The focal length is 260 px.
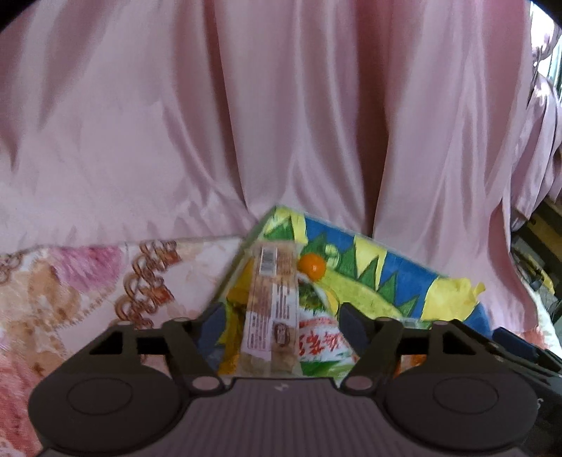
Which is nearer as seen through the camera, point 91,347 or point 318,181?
point 91,347

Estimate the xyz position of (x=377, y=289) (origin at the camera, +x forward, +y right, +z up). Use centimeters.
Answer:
(32.9, 12.8, -6.0)

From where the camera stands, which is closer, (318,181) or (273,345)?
(273,345)

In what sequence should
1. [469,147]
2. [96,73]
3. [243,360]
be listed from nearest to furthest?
1. [243,360]
2. [96,73]
3. [469,147]

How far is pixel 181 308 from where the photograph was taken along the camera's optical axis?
221 millimetres

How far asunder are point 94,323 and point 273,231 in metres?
0.247

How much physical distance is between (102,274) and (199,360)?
0.200 metres

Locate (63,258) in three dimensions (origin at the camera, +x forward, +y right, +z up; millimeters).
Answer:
(187, -213, -14)

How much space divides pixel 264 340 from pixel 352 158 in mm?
312

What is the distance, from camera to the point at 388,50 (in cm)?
26.4

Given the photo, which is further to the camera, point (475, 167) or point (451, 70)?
point (475, 167)

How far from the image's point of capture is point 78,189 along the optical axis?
0.253 meters

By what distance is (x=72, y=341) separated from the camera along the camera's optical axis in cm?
14.8

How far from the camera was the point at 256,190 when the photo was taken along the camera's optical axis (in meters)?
0.379

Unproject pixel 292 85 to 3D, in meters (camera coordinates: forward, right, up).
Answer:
(0.303, 0.013, 0.212)

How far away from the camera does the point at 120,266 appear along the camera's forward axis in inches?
8.67

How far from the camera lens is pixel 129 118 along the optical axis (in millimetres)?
291

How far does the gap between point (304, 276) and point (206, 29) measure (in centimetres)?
31.9

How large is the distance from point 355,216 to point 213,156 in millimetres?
247

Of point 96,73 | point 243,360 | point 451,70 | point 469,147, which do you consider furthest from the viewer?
point 469,147

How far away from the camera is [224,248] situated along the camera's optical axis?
0.304 m

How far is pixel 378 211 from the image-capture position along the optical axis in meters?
0.393

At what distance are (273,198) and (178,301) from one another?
225 millimetres
